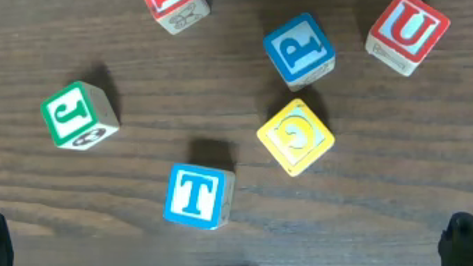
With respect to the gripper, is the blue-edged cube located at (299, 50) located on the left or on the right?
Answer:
right
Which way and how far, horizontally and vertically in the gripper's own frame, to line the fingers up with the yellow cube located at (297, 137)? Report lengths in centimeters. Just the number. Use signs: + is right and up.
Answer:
[4.0, -5.7]
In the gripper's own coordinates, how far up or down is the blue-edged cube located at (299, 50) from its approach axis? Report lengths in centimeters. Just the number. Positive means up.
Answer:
-2.1
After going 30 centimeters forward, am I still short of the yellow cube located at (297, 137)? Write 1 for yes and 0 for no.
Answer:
0
